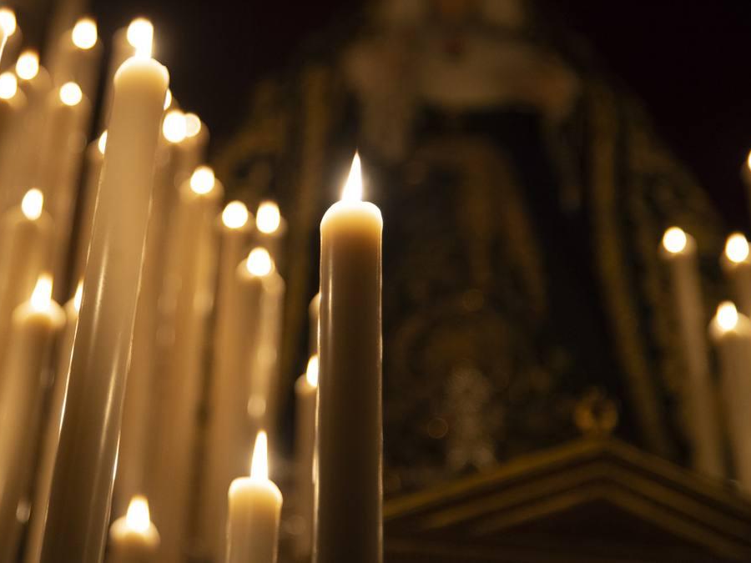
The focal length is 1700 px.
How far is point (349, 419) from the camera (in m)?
1.020
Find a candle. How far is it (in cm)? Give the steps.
Pixel: (106, 322)
Endpoints: (68, 562), (143, 62)
Apparent span = √((143 - 68)² + (562 - 62)²) = 506 px
Real span ≈ 32.0 cm
Depth = focal length · real span / apparent span = 1700 · 32.0 / 506 = 107.5 cm
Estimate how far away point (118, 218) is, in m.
1.116
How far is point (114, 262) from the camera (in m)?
1.099
